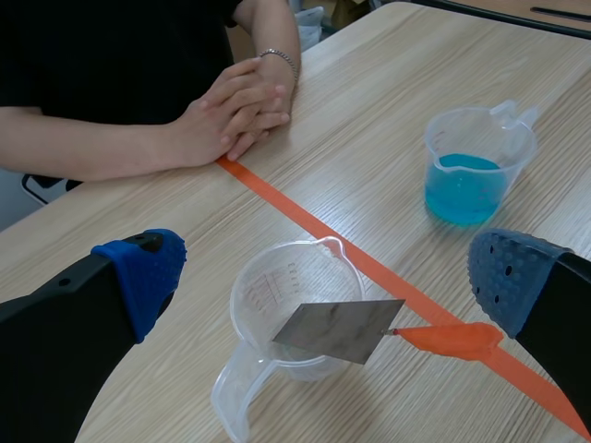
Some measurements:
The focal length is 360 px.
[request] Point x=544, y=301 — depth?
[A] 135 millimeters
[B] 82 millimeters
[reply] [B] 82 millimeters
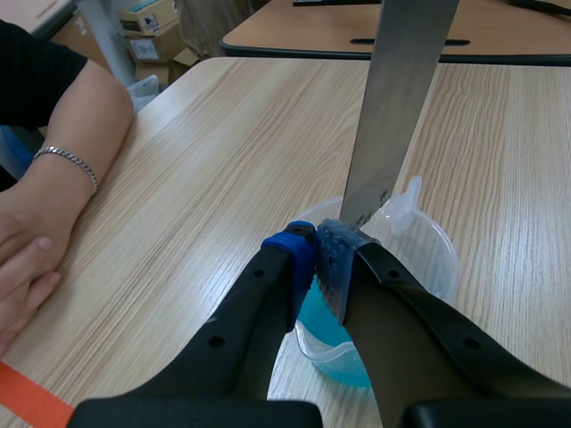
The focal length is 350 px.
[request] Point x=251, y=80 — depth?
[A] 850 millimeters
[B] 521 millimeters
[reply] [B] 521 millimeters
